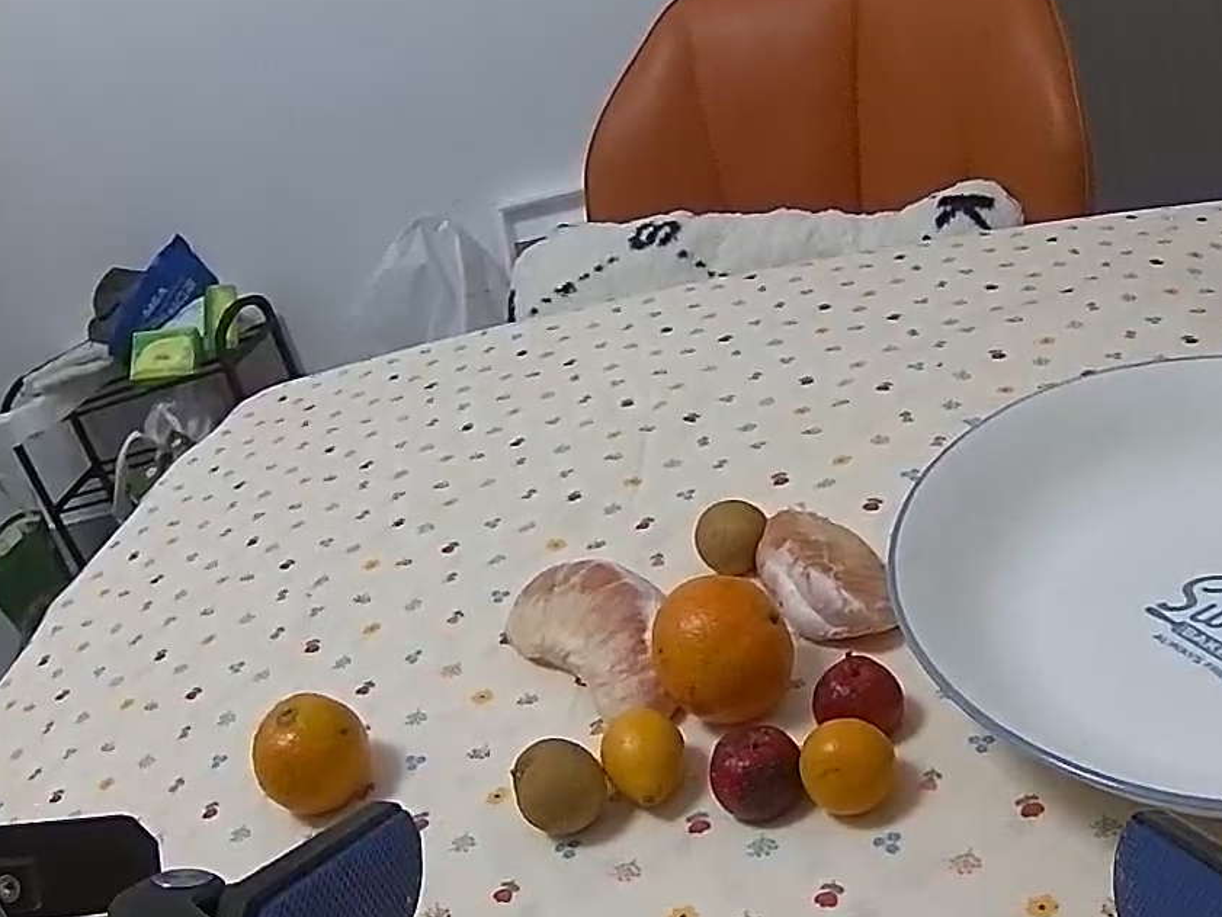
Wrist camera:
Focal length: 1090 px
Poking the small orange fruit at (314, 765) so it moves toward the image's vertical centre line: right or left side?
[A] left
[B] right
Answer: [A] left
Suppose you trimmed away the right half of the picture. Would most of the small orange fruit at (314, 765) remain?
[A] yes
[B] no
Answer: [A] yes
Reading across the image the way English is read, which one comes earlier, the red fruit at (750, 772) or the brown round fruit at (557, 785)?
[A] the red fruit
[B] the brown round fruit
Answer: [B] the brown round fruit
